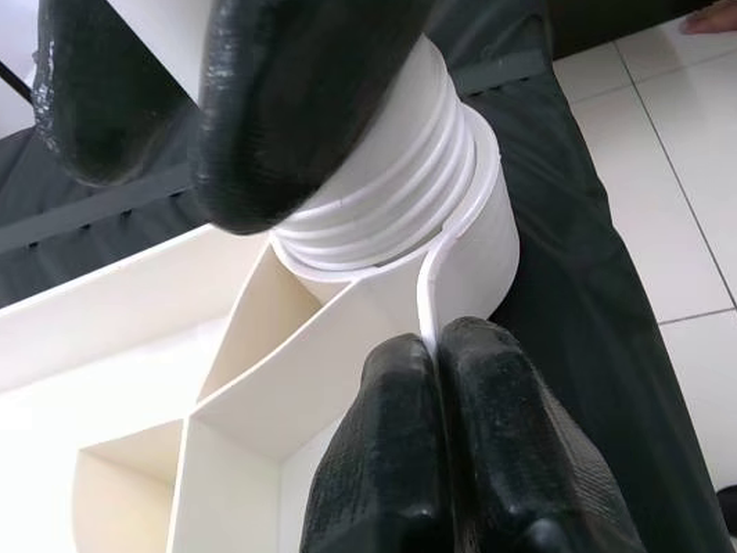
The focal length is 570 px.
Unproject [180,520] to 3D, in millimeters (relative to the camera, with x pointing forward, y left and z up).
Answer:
(135, 44, -58)

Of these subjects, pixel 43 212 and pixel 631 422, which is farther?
pixel 43 212

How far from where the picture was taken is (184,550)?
131 mm

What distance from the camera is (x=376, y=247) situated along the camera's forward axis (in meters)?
0.123

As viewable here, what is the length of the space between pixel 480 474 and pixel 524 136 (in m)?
0.170

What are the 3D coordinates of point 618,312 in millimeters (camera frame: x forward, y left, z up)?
(151, -68, -10)

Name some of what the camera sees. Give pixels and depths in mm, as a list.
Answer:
- corner socket (477, 248): 129 mm

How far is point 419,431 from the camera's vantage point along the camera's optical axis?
64mm

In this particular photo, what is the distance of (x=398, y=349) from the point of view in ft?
0.266

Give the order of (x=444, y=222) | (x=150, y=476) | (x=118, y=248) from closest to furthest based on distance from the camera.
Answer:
(x=444, y=222)
(x=150, y=476)
(x=118, y=248)

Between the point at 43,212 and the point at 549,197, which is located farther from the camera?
the point at 43,212

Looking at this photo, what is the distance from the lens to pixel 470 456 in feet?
0.206

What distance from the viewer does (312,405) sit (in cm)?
15.3

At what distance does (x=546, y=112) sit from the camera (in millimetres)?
210

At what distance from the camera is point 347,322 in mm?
133

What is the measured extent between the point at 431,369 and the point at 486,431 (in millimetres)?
16

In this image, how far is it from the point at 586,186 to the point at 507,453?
0.143 meters

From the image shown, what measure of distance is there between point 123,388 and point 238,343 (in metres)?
0.082
